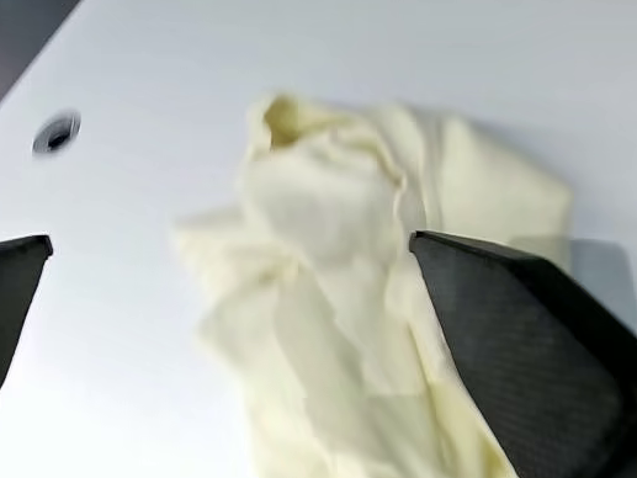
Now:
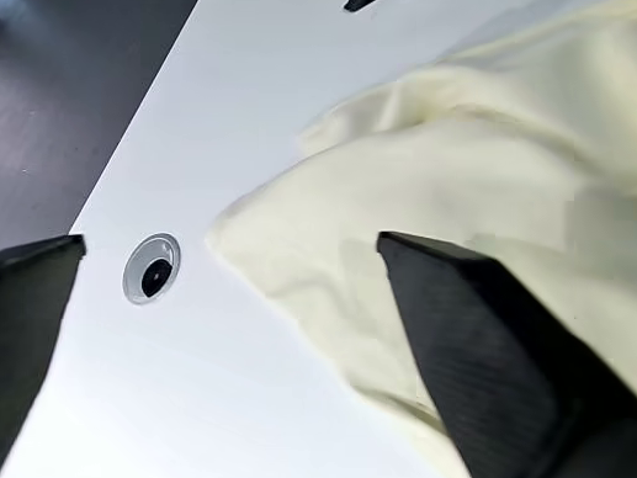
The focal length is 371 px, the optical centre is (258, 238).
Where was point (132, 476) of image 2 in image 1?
hidden
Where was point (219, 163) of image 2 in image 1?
[132, 78]
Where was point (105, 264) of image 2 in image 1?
[30, 152]
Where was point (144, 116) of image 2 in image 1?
[76, 43]
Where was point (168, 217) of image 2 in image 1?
[87, 116]
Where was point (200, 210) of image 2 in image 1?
[112, 110]
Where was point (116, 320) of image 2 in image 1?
[36, 189]
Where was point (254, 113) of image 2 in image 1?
[163, 44]
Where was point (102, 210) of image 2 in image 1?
[31, 114]
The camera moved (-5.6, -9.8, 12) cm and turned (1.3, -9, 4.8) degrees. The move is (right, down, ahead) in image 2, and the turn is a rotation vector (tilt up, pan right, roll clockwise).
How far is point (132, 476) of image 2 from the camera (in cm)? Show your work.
In image 1: hidden, so can't triangulate
Estimated depth ≈ 24.3 cm
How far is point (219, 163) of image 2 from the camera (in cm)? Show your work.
In image 1: (132, 78)
Lens distortion: small
With the camera's turn undone = (132, 78) rotated by (-1.3, 9, -4.8) degrees = (183, 102)
Shift in y = 102 − 163 = -61 px
Pixels from centre = 102 − 238 = -136 px
Depth = (focal length × move down − pixels from centre × move ahead) / shift = (371 × (-9.8) − (-136) × 12) / (-61) = (-3635.8 − (-1632)) / (-61) = -2003.8 / (-61) = 32.8 cm
